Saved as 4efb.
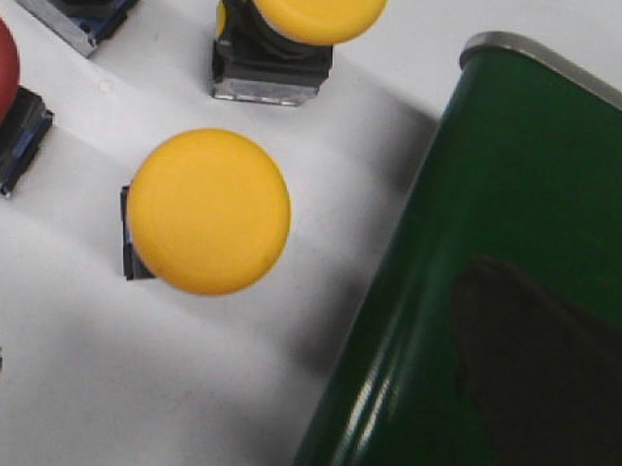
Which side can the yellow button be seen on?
left

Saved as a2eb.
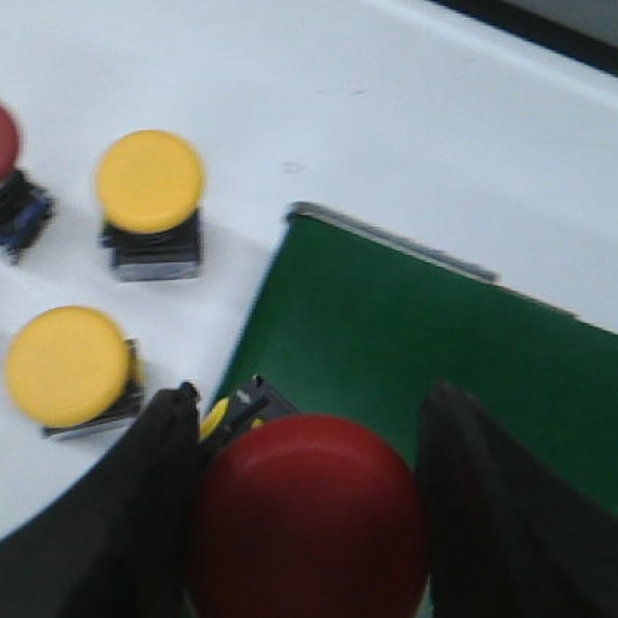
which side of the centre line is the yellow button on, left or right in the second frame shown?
left

